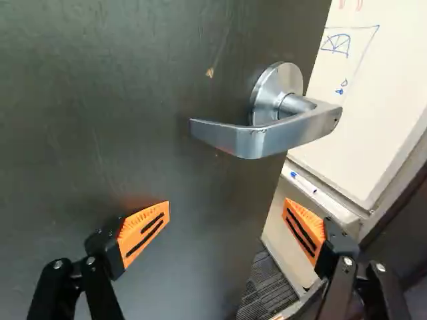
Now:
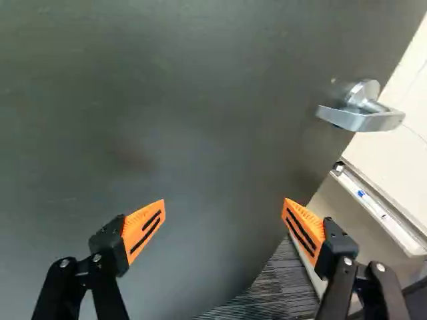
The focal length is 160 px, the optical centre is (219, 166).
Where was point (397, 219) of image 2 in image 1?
[326, 192]
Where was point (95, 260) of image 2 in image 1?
on the gripper
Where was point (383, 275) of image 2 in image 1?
on the gripper
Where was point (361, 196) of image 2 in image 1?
[293, 177]
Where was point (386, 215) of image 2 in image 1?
[317, 189]
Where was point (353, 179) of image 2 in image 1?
[286, 163]
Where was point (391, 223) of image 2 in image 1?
[322, 196]
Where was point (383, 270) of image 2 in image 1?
on the gripper
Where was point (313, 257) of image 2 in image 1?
on the gripper
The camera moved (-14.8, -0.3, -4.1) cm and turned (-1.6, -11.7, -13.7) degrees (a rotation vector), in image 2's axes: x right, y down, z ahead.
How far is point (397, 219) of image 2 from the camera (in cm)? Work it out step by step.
Match in image 1: (326, 192)
Lens distortion: too large to triangulate
Depth: about 53.3 cm
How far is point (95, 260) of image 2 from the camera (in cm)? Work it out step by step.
Match in image 1: it moves with the camera, so can't triangulate
Depth: about 9.8 cm
